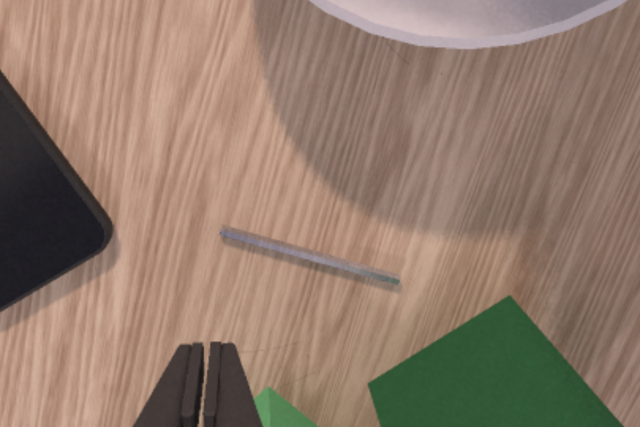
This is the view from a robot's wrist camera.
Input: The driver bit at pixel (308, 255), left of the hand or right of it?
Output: right
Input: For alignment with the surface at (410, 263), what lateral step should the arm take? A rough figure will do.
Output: 3 inches to the right
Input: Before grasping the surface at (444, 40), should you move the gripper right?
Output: yes
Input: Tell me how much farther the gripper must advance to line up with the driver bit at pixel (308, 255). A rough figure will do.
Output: 4 inches
